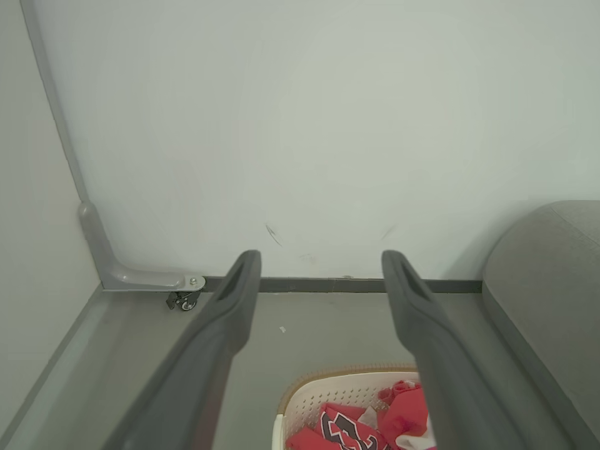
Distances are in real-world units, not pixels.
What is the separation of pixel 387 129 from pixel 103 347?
0.678 metres

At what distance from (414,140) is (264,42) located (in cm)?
31.5

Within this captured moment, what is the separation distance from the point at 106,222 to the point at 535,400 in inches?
37.08

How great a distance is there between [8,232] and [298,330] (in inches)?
20.21

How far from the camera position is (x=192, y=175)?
0.601 metres

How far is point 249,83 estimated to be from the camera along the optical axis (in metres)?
0.506

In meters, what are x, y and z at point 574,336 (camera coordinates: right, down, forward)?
(0.458, 0.188, 0.463)

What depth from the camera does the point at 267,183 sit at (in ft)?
2.015

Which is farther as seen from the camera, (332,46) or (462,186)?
(462,186)

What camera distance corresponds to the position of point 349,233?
69.2 centimetres

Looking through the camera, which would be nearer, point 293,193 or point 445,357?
point 445,357

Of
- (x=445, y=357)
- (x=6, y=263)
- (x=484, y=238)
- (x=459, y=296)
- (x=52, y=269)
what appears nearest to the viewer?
(x=445, y=357)

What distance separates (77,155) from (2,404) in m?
0.392

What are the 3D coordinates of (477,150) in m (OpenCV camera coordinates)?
(0.353, -0.148, 0.576)

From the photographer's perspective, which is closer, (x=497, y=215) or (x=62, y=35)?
(x=62, y=35)

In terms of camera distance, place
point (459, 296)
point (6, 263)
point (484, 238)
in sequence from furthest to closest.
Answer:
point (459, 296), point (484, 238), point (6, 263)

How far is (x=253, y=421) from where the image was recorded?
1.716 feet

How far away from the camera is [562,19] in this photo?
1.445ft

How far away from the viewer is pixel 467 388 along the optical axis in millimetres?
59

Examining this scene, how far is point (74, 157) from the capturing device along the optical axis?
0.552 metres

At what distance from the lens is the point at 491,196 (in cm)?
63.7

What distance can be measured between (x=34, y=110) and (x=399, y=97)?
56.7 cm

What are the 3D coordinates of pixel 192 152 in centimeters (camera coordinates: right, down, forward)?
(-19.6, -13.3, 57.4)
